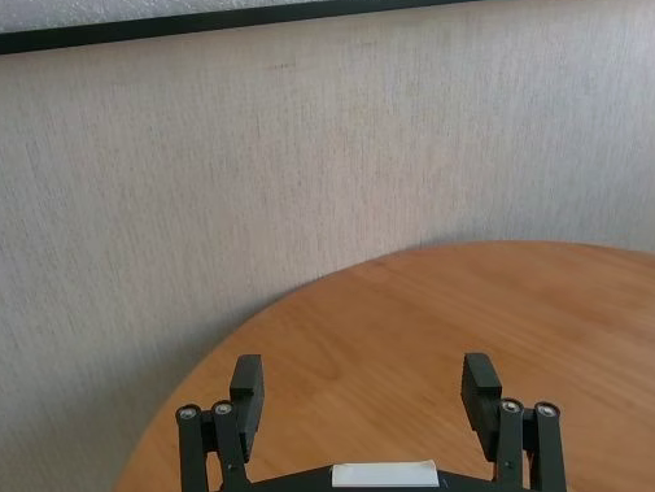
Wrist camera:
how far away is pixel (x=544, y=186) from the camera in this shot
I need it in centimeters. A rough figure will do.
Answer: Roughly 61 cm.
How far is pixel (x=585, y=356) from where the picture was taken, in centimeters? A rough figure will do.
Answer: Roughly 38 cm.
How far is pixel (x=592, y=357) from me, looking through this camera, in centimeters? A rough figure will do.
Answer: Roughly 38 cm.
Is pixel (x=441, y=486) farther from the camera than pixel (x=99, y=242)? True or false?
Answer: False.
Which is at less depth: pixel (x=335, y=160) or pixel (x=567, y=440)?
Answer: Pixel (x=567, y=440).
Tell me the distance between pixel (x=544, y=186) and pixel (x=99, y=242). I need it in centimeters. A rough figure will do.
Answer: Roughly 49 cm.
